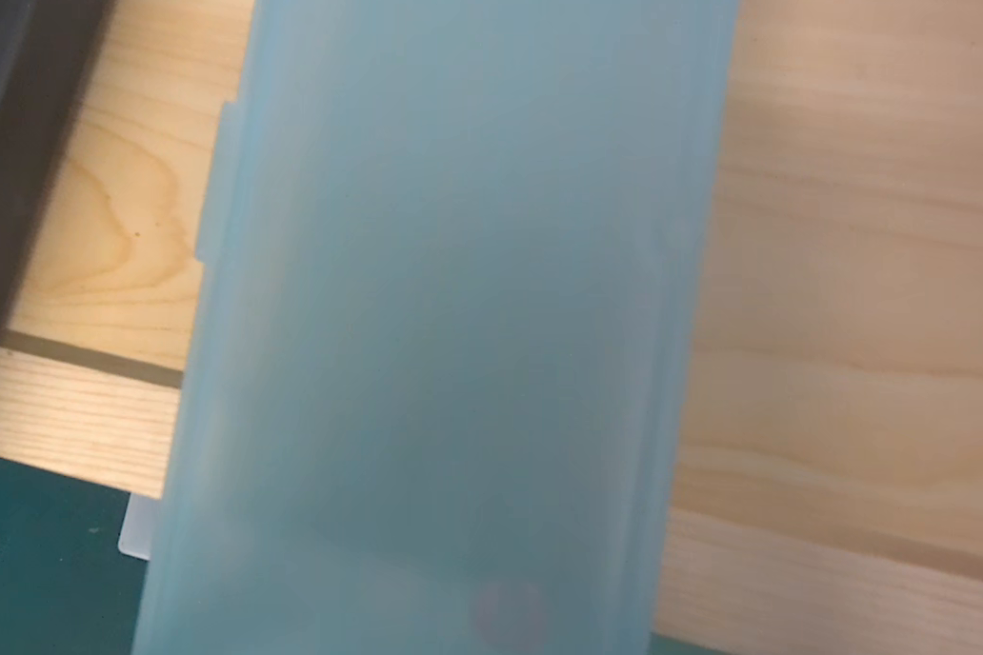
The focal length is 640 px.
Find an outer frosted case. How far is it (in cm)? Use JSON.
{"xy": [391, 646], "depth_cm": 9.3}
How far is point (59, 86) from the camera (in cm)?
11.9
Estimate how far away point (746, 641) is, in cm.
10.2
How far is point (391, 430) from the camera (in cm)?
9.9
